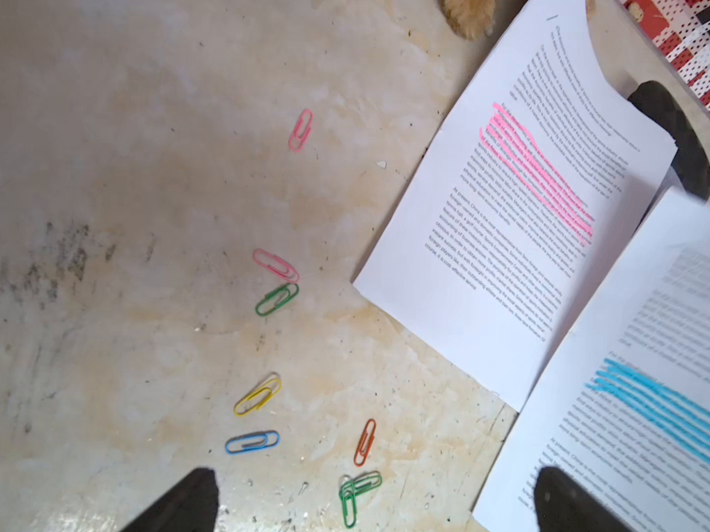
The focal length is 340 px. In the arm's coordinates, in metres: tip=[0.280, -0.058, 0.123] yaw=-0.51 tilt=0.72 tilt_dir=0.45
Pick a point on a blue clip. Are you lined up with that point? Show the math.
Blue clip: pixel (253, 441)
Spot straight below the gripper: (286, 407)
Offset right in the picture ~ -0.017 m
Offset up in the picture ~ -0.016 m
Picture right, in the arm's axes = (cos(yaw), sin(yaw)) = (cos(-0.51), sin(-0.51)) = (0.873, -0.488)
Picture up, in the arm's axes = (-sin(yaw), cos(yaw)) = (0.488, 0.873)
Move = offset right * picture right + offset up * picture up = -0.017 * (0.873, -0.488) + (-0.016) * (0.488, 0.873) = (-0.023, -0.006) m
New position = tip + move = (0.280, -0.058) + (-0.023, -0.006) = (0.257, -0.064) m
Distance to move = sqrt((-0.023)**2 + (-0.006)**2) = 0.024 m
Lined up (within 0.02 m)? 0.024 >= 0.02, so no
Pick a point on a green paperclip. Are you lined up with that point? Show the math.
Green paperclip: pixel (286, 297)
Spot straight below the gripper: (286, 407)
Offset right in the picture ~ -0.001 m
Offset up in the picture ~ 0.060 m
Picture right, in the arm's axes = (cos(yaw), sin(yaw)) = (cos(-0.51), sin(-0.51)) = (0.873, -0.488)
Picture up, in the arm's axes = (-sin(yaw), cos(yaw)) = (0.488, 0.873)
Move = offset right * picture right + offset up * picture up = -0.001 * (0.873, -0.488) + 0.060 * (0.488, 0.873) = (0.028, 0.053) m
New position = tip + move = (0.280, -0.058) + (0.028, 0.053) = (0.308, -0.005) m
Distance to move = sqrt(0.028**2 + 0.053**2) = 0.060 m
Lined up (within 0.02 m)? 0.060 >= 0.02, so no
